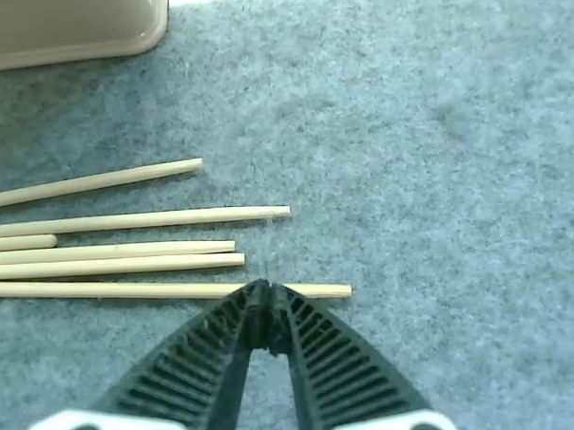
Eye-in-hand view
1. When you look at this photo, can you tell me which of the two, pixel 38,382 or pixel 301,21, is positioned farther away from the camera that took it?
Pixel 301,21.
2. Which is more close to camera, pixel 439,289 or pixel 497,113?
Pixel 439,289.
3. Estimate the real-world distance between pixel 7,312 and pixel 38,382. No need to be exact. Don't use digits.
Three centimetres.
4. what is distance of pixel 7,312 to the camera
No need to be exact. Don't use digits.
Seventeen centimetres.
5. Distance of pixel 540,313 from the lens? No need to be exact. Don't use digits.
Fifteen centimetres.
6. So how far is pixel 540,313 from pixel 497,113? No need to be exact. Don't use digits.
Nine centimetres.
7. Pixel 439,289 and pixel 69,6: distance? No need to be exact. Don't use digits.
Twenty centimetres.
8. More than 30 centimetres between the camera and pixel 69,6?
Nope.
